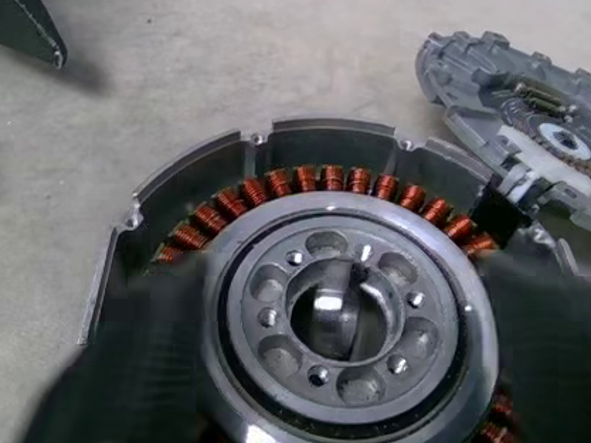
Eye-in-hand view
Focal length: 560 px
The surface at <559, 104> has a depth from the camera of 169 mm.
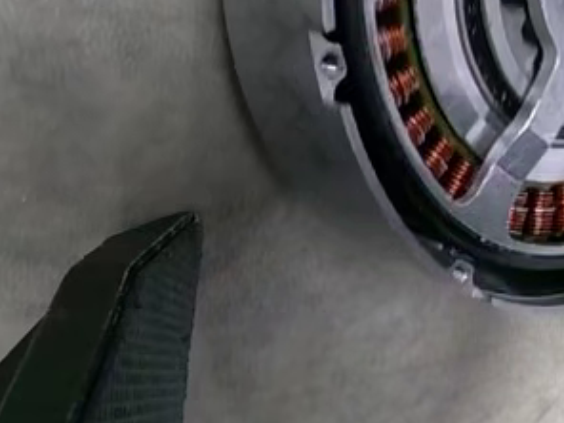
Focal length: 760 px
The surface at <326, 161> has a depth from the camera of 99 mm.
